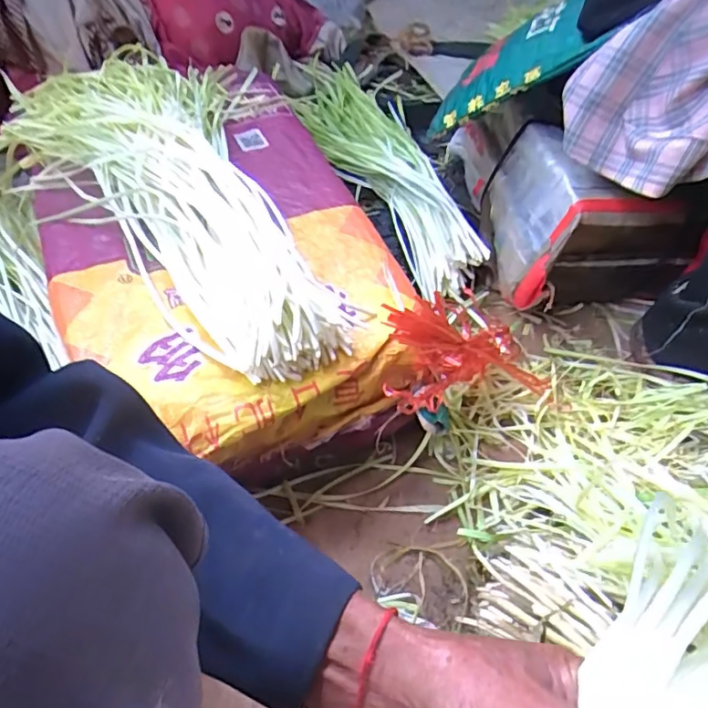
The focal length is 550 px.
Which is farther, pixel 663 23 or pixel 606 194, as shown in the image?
pixel 606 194

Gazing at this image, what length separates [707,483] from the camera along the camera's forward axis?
24.19 inches

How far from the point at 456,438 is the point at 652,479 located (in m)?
0.22

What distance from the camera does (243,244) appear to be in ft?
1.86

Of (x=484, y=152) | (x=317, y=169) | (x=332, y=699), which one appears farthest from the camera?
(x=484, y=152)

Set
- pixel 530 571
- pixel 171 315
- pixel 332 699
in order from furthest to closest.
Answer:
pixel 171 315 → pixel 530 571 → pixel 332 699

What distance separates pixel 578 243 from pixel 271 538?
61.4cm

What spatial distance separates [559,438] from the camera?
0.69 m

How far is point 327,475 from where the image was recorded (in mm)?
645

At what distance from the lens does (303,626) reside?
240 mm

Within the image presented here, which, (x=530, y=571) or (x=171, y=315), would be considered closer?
(x=530, y=571)

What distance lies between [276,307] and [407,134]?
64.3 centimetres

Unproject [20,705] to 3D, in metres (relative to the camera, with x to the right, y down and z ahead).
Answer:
(-0.052, 0.055, 0.085)

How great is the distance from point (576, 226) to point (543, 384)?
209 mm

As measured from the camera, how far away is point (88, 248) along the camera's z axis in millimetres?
643

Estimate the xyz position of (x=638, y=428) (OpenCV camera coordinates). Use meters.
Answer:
(0.354, 0.093, 0.684)

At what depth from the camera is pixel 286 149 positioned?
0.80 metres

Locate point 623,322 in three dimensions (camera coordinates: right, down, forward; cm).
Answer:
(41.9, -4.9, 85.6)

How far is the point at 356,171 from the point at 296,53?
44.1 centimetres

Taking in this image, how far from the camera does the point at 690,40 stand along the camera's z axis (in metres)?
0.60

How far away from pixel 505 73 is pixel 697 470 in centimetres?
61.6

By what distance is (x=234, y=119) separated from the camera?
0.84 metres

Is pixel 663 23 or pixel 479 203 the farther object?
pixel 479 203
